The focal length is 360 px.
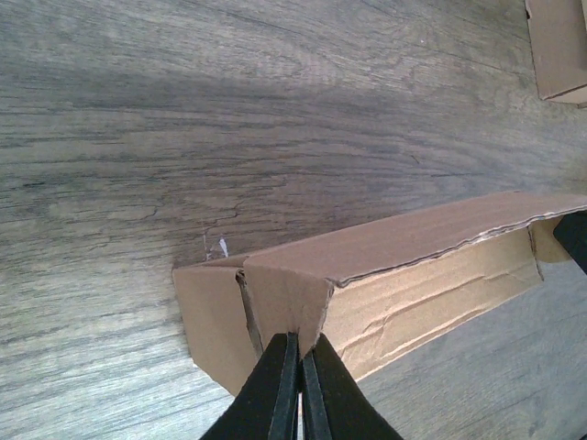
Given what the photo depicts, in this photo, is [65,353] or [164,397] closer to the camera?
[65,353]

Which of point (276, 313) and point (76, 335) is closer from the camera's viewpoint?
point (276, 313)

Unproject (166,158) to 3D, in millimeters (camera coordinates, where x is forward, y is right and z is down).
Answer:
(192, -70, -35)

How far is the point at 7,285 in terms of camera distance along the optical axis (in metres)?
0.15

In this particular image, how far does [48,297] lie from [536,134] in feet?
1.53

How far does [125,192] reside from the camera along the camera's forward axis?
0.592 feet

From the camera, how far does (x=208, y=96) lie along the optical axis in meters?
0.21

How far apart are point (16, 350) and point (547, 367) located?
1.492 ft

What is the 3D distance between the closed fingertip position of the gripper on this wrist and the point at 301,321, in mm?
13

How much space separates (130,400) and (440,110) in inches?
12.29

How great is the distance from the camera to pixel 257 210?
217 mm

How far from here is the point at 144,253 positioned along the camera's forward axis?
18.3cm

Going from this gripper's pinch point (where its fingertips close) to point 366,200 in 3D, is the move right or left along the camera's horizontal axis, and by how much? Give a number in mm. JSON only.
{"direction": "right", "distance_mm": 50}

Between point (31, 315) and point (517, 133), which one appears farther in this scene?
point (517, 133)

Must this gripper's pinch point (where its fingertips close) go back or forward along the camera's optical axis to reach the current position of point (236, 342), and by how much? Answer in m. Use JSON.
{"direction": "forward", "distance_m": 0.034}

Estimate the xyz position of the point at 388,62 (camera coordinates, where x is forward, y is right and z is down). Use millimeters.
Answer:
(285, 73, -128)

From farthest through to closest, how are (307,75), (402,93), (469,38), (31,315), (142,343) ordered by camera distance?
(469,38) > (402,93) > (307,75) > (142,343) > (31,315)

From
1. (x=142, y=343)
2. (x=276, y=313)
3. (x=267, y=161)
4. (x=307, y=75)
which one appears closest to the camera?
(x=276, y=313)

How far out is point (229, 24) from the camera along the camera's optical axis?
217 millimetres

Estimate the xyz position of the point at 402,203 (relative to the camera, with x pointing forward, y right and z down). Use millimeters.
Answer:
(282, 82, -15)

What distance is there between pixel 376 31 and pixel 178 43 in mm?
160

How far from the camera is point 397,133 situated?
11.19 inches

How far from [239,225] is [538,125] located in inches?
14.91

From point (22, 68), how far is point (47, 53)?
0.043 feet

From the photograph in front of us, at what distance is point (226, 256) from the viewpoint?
0.20m

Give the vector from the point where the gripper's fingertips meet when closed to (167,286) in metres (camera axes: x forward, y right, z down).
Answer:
(0.093, -0.069, -0.002)

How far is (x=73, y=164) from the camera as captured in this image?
170 mm
